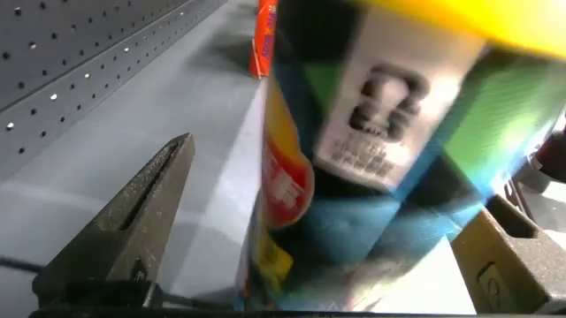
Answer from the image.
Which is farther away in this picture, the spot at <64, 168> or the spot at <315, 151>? The spot at <64, 168>
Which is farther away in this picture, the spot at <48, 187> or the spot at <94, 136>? The spot at <94, 136>
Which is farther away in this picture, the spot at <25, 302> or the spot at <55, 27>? The spot at <55, 27>
